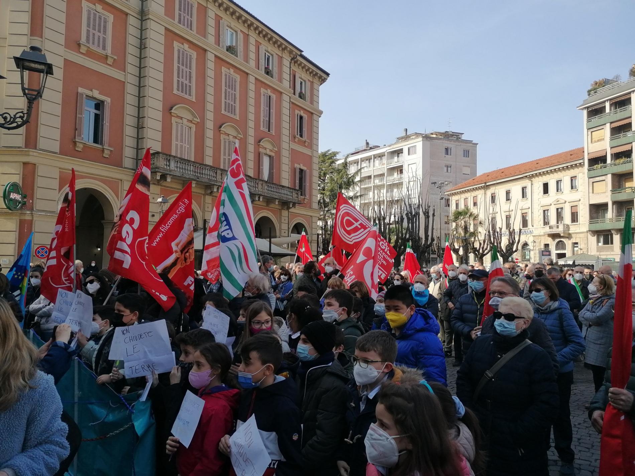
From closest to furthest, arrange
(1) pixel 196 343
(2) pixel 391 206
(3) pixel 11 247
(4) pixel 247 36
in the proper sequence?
1. (1) pixel 196 343
2. (3) pixel 11 247
3. (4) pixel 247 36
4. (2) pixel 391 206

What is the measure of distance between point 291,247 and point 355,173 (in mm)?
22686

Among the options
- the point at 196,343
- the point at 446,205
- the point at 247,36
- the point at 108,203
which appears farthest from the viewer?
the point at 446,205

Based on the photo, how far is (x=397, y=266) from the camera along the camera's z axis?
31.8m

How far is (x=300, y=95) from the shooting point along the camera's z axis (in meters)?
32.8

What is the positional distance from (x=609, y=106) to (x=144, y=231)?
53.8 metres

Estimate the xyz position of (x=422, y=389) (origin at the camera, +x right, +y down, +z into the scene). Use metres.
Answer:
(0.46, 0.66, 2.24)

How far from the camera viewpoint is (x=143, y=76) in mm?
22328

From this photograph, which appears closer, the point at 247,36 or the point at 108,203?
the point at 108,203

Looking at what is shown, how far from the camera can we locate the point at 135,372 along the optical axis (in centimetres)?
379

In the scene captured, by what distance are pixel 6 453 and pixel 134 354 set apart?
1798mm

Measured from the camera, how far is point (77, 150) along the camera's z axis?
1978 cm

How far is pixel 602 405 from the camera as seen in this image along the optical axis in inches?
136

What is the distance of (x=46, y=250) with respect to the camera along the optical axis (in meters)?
14.9

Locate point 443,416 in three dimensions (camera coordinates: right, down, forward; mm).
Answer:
(562, 793, 2295)

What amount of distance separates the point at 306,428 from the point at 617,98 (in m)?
54.9

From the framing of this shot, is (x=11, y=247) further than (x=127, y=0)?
No

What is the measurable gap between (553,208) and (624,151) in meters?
8.94

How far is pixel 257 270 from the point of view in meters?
6.73

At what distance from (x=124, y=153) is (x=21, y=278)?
1453cm

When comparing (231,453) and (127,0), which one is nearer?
(231,453)

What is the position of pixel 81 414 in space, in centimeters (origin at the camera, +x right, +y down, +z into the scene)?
(-187, 140, 409)

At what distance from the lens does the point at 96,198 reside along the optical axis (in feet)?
77.7
